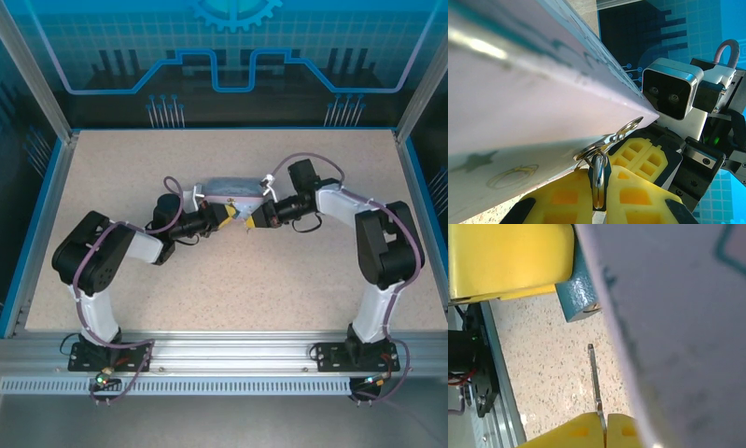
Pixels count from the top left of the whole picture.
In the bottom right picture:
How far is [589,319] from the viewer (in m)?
0.293

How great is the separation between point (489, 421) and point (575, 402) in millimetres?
220

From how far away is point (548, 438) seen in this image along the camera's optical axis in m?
0.079

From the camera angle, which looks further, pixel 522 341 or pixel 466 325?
pixel 466 325

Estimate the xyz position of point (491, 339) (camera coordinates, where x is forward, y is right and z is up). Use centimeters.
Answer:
(49.8, -15.3, -0.4)

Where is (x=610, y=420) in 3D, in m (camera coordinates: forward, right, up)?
(0.088, 0.003, -0.021)

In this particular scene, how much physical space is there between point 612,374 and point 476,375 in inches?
12.32

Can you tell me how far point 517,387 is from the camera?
410mm

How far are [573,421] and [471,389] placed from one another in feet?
1.622

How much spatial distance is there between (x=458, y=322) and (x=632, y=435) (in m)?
0.587

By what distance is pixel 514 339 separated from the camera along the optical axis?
1.409 feet

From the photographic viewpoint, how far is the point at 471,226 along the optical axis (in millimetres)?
89

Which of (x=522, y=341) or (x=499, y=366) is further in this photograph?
(x=499, y=366)

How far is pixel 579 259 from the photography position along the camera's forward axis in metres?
0.091

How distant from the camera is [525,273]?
0.307 feet

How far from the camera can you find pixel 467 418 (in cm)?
56.8

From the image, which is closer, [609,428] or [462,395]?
[609,428]
